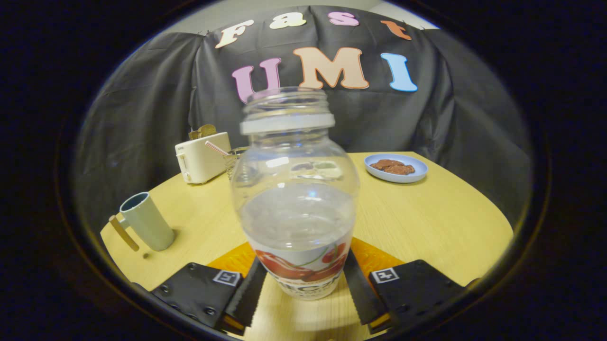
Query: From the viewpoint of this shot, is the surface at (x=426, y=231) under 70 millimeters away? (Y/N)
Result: N
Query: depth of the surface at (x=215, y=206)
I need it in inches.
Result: 12.0 inches
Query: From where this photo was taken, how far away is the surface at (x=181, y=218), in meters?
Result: 0.264 meters
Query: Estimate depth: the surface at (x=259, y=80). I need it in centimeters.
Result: 67.0 centimeters
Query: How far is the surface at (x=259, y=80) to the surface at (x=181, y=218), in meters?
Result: 0.824 meters
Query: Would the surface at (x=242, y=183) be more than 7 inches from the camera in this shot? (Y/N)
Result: N
